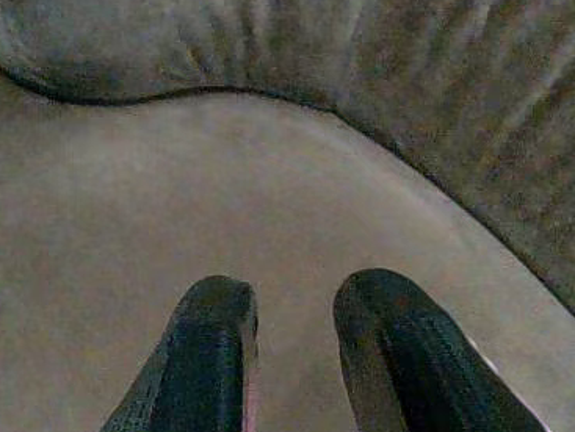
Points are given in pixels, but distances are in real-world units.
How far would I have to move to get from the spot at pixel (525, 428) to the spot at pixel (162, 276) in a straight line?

approximately 41.0 cm

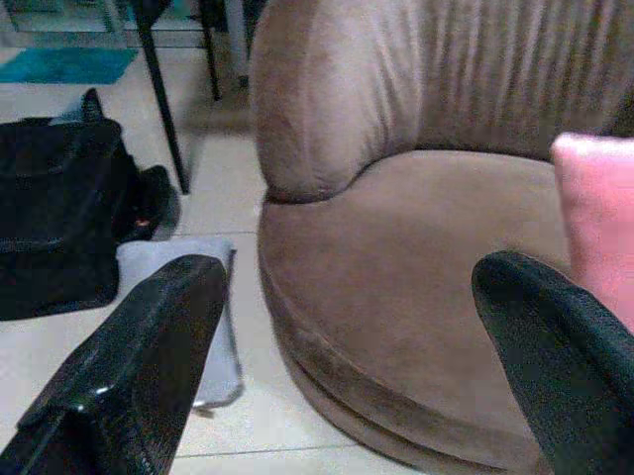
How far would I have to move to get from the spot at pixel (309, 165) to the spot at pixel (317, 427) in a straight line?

approximately 52.3 cm

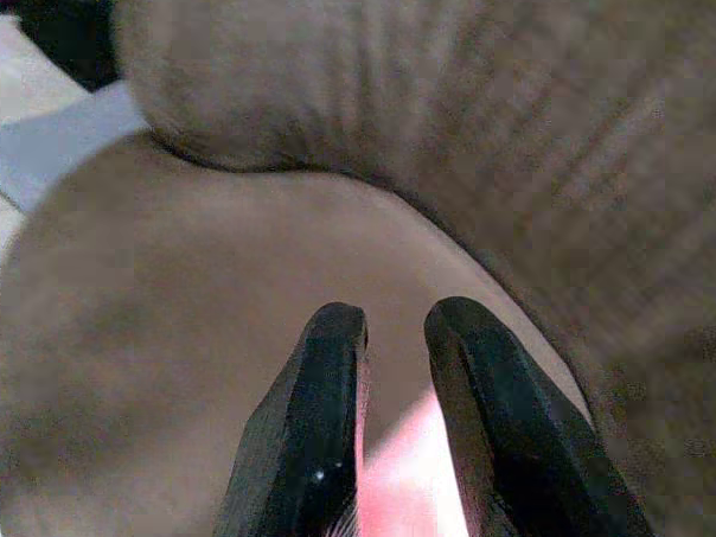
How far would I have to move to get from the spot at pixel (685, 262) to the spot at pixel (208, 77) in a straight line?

approximately 51.4 cm

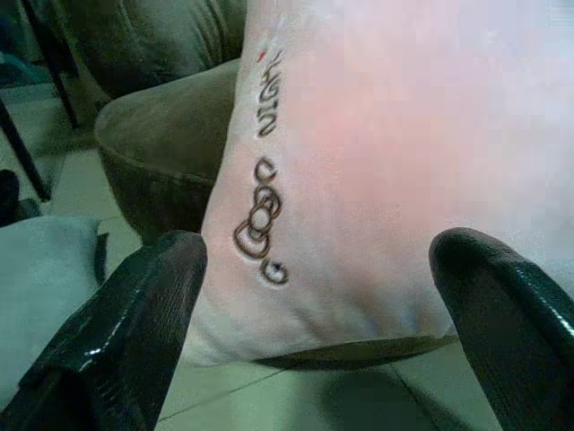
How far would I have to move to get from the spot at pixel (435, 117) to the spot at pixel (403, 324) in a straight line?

approximately 9.1 cm

